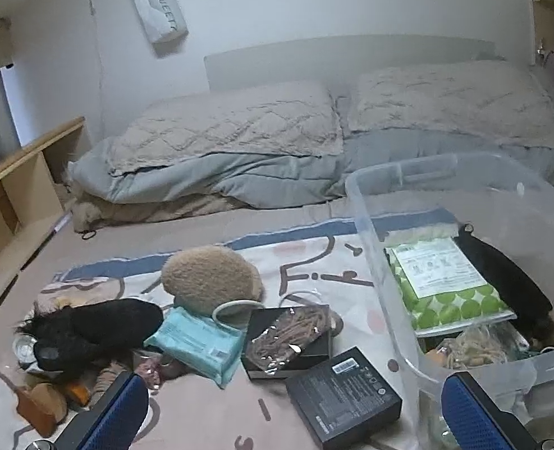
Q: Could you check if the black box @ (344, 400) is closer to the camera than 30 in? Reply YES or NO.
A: YES.
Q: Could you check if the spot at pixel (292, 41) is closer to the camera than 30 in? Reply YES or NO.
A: NO.
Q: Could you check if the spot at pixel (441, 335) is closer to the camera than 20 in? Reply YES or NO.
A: YES.
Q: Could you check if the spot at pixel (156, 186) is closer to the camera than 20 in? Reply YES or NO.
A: NO.
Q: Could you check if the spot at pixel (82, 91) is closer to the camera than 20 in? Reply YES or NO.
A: NO.
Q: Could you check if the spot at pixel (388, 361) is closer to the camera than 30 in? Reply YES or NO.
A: YES.
